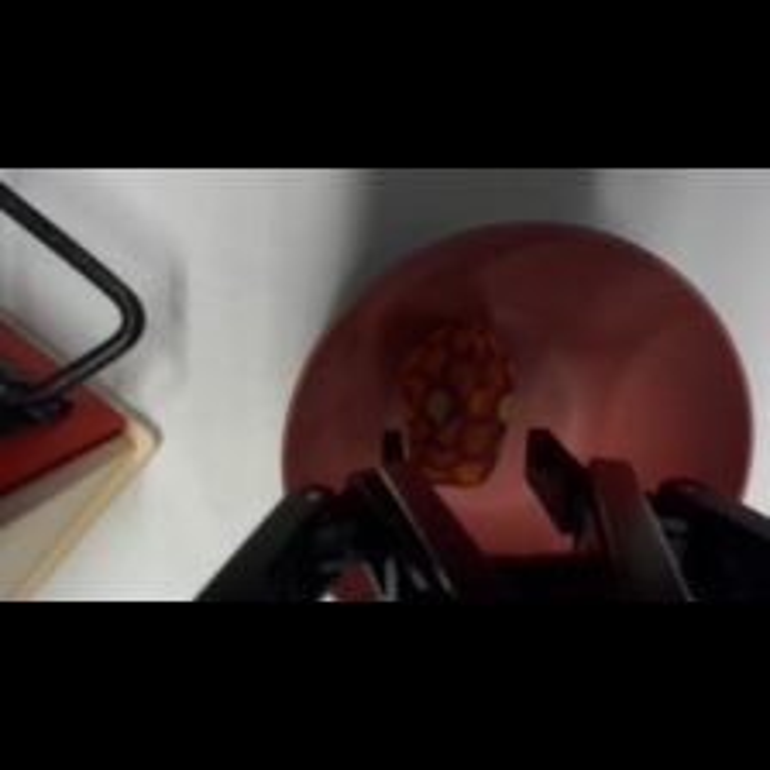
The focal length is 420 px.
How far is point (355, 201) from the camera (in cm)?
19.2
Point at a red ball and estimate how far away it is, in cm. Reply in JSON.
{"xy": [458, 400], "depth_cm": 15.2}
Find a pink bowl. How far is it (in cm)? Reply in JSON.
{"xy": [620, 328], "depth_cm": 17.9}
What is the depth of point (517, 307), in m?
0.193
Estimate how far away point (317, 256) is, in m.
0.196
